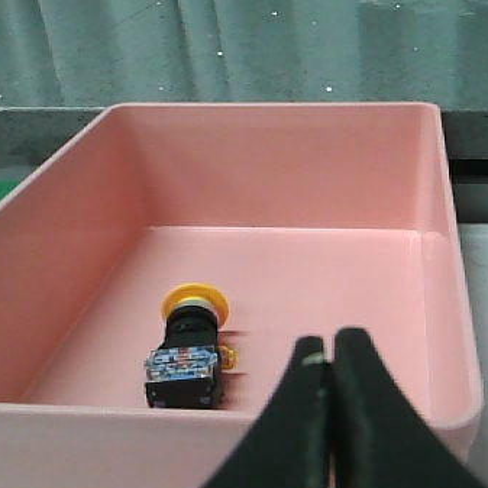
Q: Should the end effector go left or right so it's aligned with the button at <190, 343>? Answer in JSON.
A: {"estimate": "left"}
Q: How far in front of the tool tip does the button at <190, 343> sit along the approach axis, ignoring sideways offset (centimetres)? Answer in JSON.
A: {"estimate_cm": 22.7}
